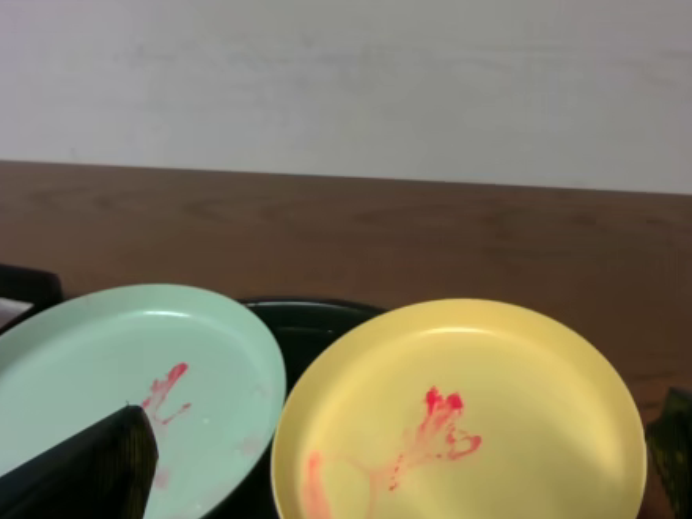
<question>If I'm looking through this camera, how far away is the spot at pixel (187, 151)? Give it in metres.</question>
<answer>approx. 0.677 m</answer>
<question>How much distance separates the camera from the spot at pixel (447, 41)? Give it in metres.</question>
<answer>approx. 0.533 m</answer>
<question>Now determine: the spot at pixel (508, 379) or the spot at pixel (529, 290), which is farther from the camera?</question>
<answer>the spot at pixel (529, 290)</answer>
<question>Measure how far the spot at pixel (145, 128) and the spot at pixel (529, 290) are from each other. Give it in metres.</question>
<answer>approx. 0.522 m</answer>
<question>Depth to the spot at pixel (628, 246), please. Give it in metres.</question>
<answer>approx. 0.444 m</answer>
